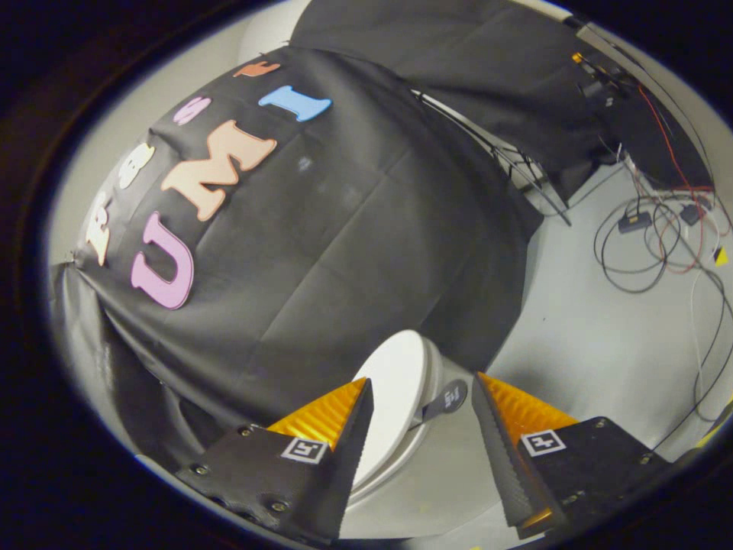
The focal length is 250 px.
1. Straight-line distance, the cloth wall at (x=323, y=253) to the floor at (x=589, y=336) in mm?
Roughly 709 millimeters.
2. what depth is the floor at (x=589, y=336) at
(in mm)
Roughly 349 millimeters.
3. please estimate depth for the cloth wall at (x=323, y=253)
(in mm)
Roughly 701 millimeters.
